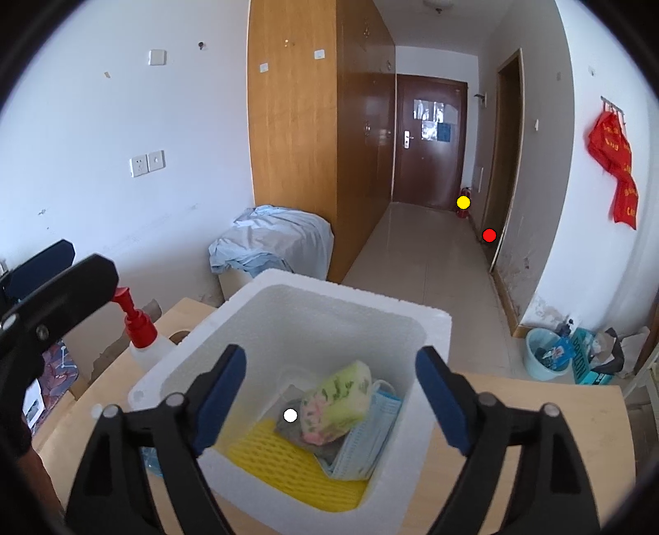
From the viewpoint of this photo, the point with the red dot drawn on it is 235.3 cm away.
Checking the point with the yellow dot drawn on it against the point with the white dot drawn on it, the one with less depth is the point with the white dot drawn on it.
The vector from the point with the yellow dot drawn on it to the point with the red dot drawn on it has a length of 95.7 cm.
